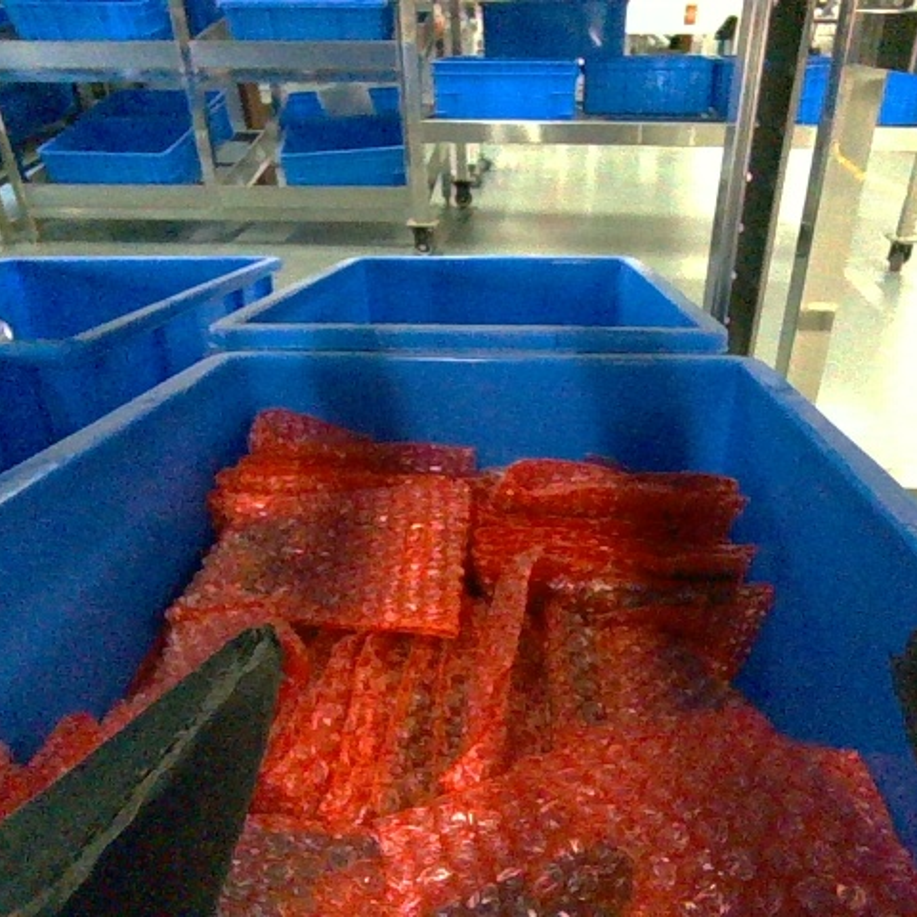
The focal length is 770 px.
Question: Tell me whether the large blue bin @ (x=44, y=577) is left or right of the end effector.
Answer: left

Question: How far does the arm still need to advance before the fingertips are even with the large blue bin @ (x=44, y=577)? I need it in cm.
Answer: 15.6

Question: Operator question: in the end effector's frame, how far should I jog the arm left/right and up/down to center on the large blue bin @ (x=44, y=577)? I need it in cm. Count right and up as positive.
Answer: -19.4, -11.3

